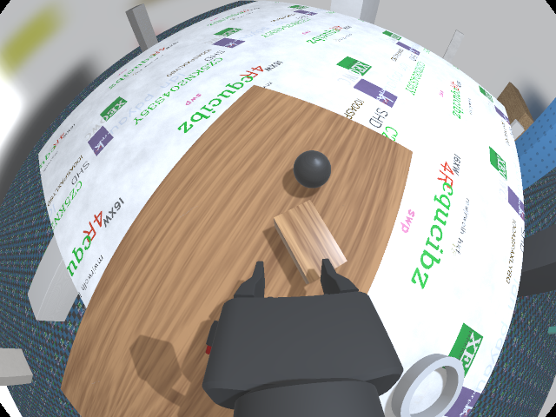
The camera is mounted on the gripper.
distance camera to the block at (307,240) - 0.196 m
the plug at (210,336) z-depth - 0.176 m
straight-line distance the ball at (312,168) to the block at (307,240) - 0.072 m
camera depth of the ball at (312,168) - 0.211 m
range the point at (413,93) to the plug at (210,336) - 0.536 m
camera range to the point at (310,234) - 0.198 m
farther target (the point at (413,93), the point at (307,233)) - The point at (413,93)
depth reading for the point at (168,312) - 0.192 m
